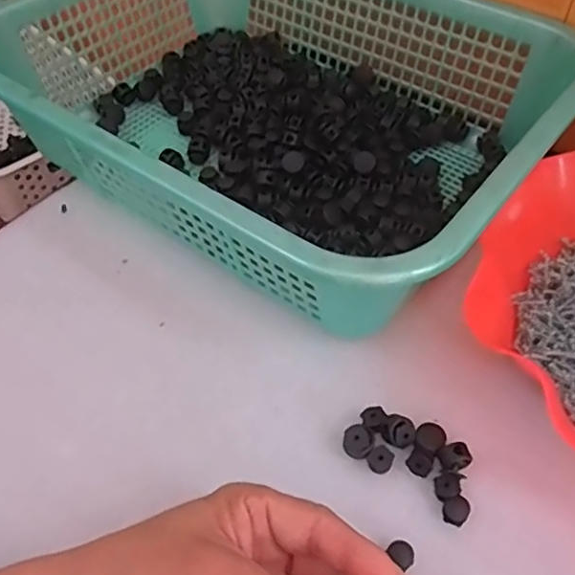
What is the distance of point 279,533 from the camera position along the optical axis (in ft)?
0.835

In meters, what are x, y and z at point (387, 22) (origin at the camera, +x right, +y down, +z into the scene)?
(0.083, -0.221, 0.510)

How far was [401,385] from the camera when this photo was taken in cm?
36.0

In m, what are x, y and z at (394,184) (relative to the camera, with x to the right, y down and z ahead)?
(0.078, -0.075, 0.443)

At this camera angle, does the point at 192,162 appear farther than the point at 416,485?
Yes

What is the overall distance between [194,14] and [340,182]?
257 mm

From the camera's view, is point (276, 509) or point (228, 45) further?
point (228, 45)

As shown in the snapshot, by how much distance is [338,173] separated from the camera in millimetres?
456

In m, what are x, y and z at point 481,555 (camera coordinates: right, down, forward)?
(0.097, 0.134, 0.303)

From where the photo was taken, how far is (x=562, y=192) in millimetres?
398

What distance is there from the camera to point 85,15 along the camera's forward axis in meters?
0.507

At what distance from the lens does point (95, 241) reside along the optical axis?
43.4 cm

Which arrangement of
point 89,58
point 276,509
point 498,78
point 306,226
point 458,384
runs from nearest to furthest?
point 276,509
point 458,384
point 306,226
point 498,78
point 89,58

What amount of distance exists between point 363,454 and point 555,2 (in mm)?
349

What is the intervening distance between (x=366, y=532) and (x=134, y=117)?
383mm

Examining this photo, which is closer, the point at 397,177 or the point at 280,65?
the point at 397,177

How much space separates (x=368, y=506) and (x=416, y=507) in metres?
0.025

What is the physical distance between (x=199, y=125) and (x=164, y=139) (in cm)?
3.0

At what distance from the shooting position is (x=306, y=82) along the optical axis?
0.535m

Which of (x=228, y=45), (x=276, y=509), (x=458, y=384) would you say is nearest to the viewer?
(x=276, y=509)

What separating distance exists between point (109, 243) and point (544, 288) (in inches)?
11.55

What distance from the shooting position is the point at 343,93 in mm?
509

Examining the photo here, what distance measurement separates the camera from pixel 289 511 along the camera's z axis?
25.9 centimetres
